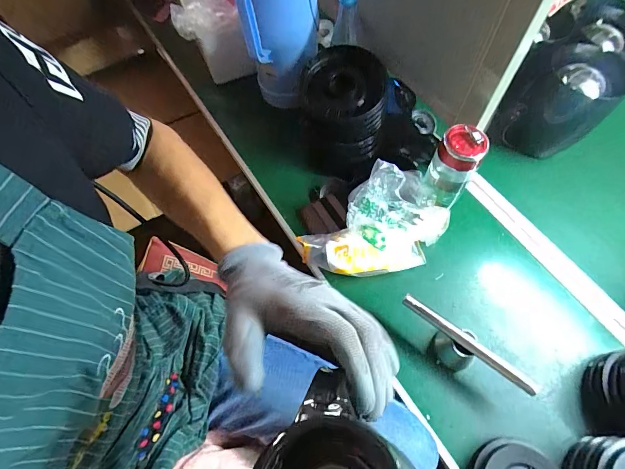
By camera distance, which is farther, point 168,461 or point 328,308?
point 168,461

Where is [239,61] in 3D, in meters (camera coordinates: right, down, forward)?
(-0.153, -0.368, 0.755)

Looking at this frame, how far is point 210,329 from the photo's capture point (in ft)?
1.652

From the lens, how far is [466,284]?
1.946 feet

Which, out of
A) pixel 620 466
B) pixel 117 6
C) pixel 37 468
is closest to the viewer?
pixel 37 468

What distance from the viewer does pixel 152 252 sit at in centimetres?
66.8

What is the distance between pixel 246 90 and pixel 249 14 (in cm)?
26.1

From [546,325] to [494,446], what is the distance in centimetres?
21.2

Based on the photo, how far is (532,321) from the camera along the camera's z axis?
571 mm

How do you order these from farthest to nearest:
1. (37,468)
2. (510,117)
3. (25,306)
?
1. (510,117)
2. (37,468)
3. (25,306)

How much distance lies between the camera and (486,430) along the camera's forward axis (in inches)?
19.92

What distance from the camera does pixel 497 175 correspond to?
781 millimetres

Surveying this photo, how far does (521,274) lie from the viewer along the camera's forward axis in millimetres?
596

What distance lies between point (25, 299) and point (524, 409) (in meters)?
0.601

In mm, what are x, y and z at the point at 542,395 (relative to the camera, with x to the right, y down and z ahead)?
(343, 239, 529)

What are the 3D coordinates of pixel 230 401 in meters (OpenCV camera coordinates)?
(-0.105, 0.218, 0.490)

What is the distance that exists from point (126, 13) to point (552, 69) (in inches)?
41.70

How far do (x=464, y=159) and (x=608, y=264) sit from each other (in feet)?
1.704

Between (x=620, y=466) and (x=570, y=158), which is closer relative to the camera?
(x=620, y=466)

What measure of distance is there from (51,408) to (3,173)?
0.158m

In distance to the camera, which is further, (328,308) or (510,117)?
(510,117)

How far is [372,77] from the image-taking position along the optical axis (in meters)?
0.549

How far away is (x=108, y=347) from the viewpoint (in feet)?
0.993
